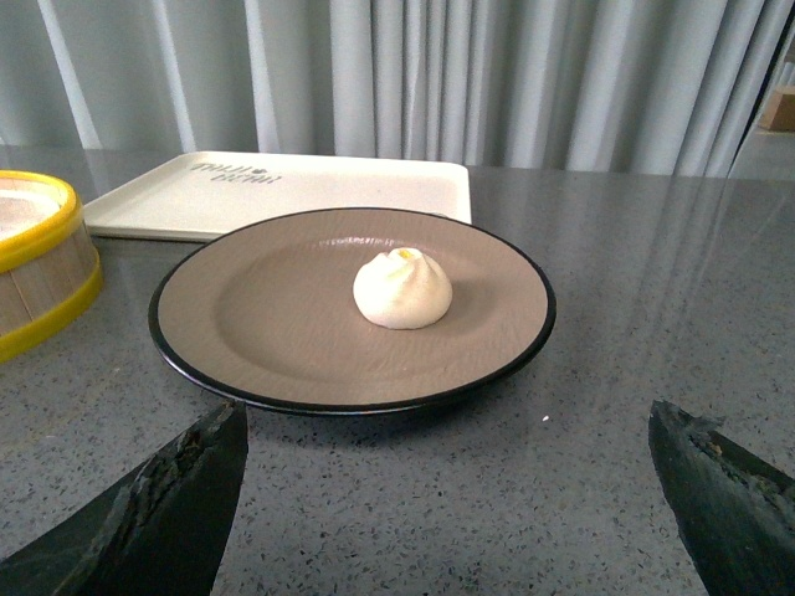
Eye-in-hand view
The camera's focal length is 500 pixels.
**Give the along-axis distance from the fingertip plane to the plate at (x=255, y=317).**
Still 17.4 centimeters.

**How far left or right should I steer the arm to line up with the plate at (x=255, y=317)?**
9.3 centimeters left, approximately.

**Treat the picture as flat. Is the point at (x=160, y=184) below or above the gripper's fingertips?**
The point at (x=160, y=184) appears above the gripper's fingertips in the picture.

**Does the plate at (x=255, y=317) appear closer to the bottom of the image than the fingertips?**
No.

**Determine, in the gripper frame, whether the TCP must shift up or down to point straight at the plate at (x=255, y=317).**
You'd move down.

